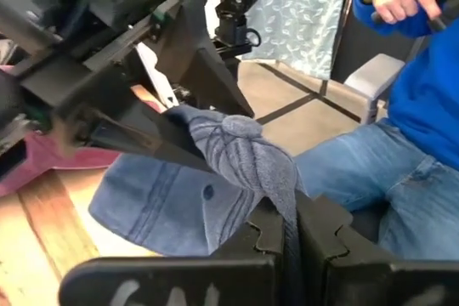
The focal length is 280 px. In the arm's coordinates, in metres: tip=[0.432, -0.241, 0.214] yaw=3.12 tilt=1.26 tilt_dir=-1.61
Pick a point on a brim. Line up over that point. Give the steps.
Brim: at (153, 212)
Spot straight below the gripper: (290, 203)
Offset right in the image ≈ -0.076 m
Offset up in the image ≈ 0.034 m (as if seen from straight overhead; perspective puts the point's pixel below the landing spot)
Image right, in the arm's axes = (cos(yaw), sin(yaw)) = (cos(3.12), sin(3.12)) = (-1.000, 0.022)
Image up, in the arm's axes = (-sin(yaw), cos(yaw)) = (-0.022, -1.000)
Move = offset right × image right + offset up × image up = -0.076 × (-1.000, 0.022) + 0.034 × (-0.022, -1.000) = (0.075, -0.036) m
New position = tip + move = (0.432, -0.241) + (0.075, -0.036) = (0.507, -0.277) m
Length of the move = √(0.075² + (-0.036)²) = 0.083 m
Lined up before the move (within 0.02 m)? 0.083 ≥ 0.02, so no
